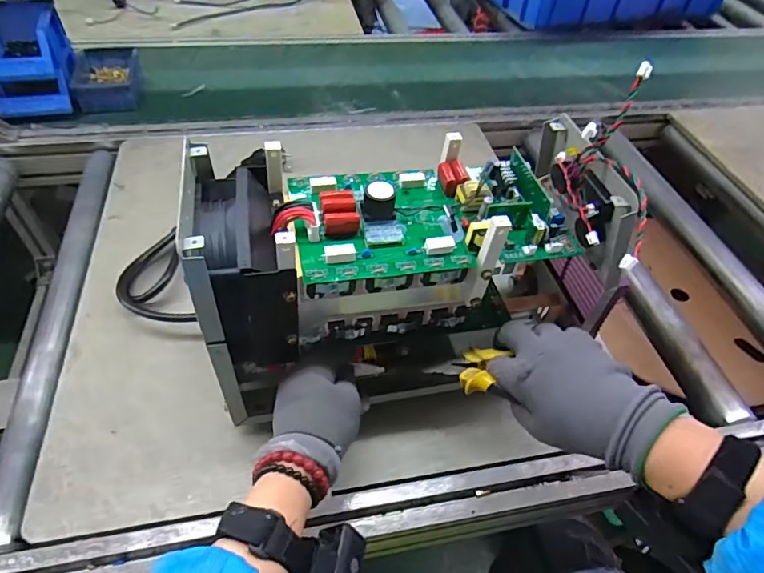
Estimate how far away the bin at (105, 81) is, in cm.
86.2
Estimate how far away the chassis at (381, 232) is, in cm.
45.7
